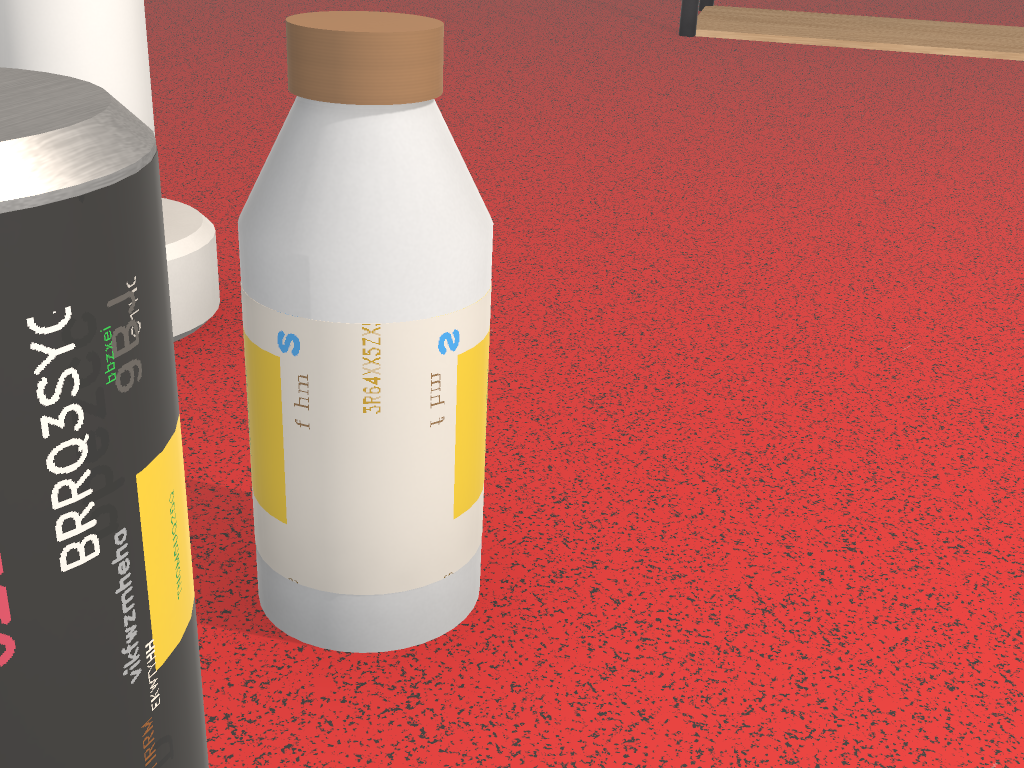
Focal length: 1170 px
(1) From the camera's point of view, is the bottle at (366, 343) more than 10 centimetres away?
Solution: yes
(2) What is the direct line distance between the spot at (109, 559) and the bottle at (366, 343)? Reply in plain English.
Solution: It's about 10.8 centimetres.
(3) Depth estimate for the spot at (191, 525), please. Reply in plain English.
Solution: Estimated at 29.7 centimetres.
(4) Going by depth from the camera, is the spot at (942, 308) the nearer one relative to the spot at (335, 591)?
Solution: no
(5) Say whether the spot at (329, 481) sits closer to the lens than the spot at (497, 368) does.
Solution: yes
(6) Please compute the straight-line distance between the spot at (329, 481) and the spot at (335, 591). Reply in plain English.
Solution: approx 2.6 centimetres
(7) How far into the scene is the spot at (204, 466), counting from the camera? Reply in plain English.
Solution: About 32.6 centimetres from the camera.
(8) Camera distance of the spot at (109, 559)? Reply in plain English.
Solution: Close to 12.0 centimetres.
